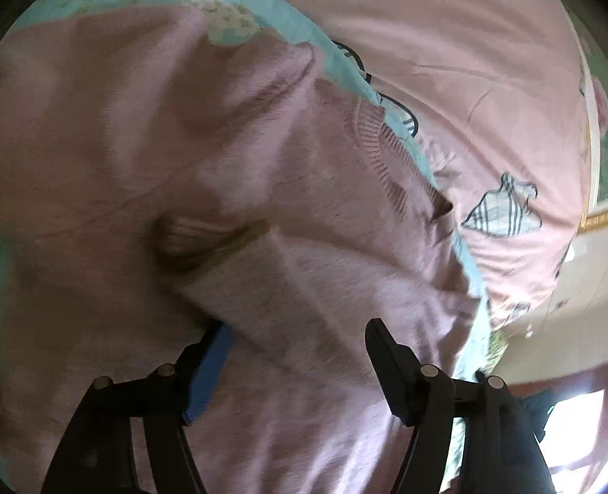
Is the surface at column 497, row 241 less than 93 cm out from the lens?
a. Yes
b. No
a.
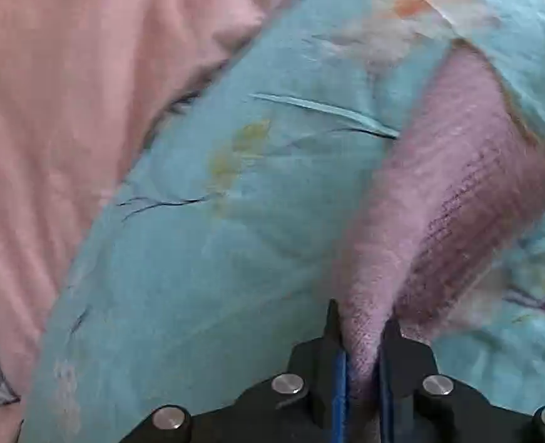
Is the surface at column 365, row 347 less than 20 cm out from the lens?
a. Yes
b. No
a.
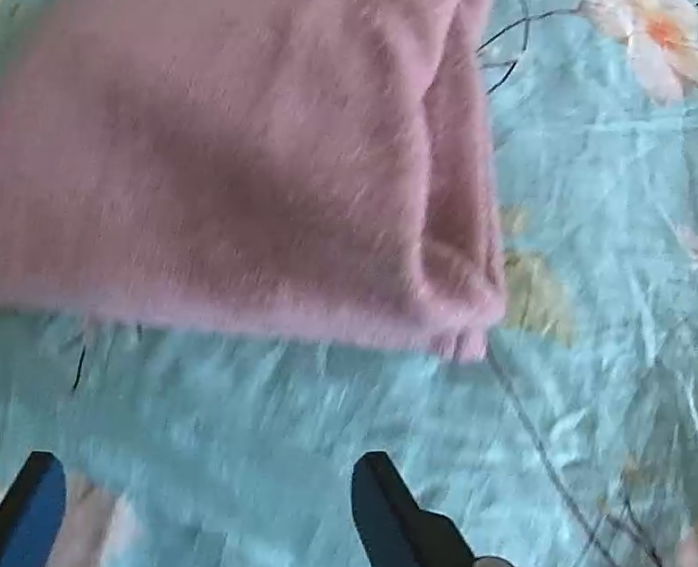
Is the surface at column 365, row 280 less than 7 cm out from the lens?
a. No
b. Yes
a.
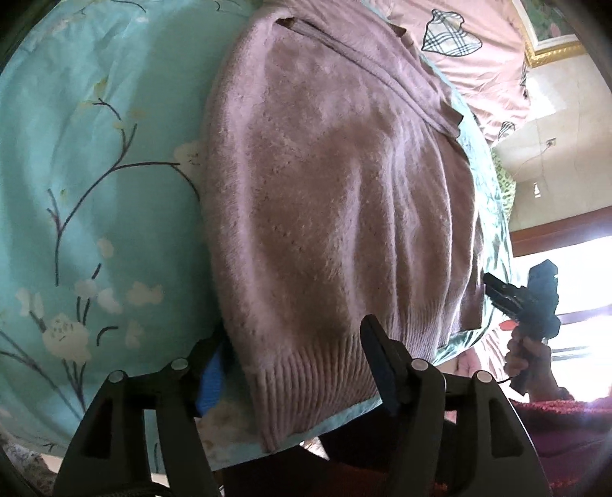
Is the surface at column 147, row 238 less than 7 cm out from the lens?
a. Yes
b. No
b.
